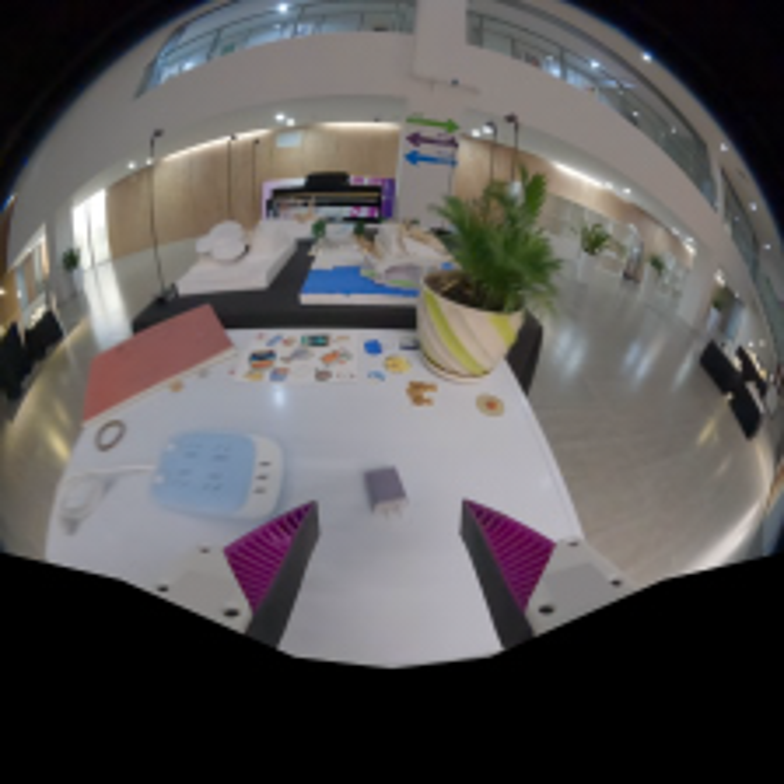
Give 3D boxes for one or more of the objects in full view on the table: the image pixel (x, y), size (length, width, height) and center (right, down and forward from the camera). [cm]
blue white power strip: [197, 474], [18.1, 10.7, 3.8], [-21.7, 10.6, 31.8] cm

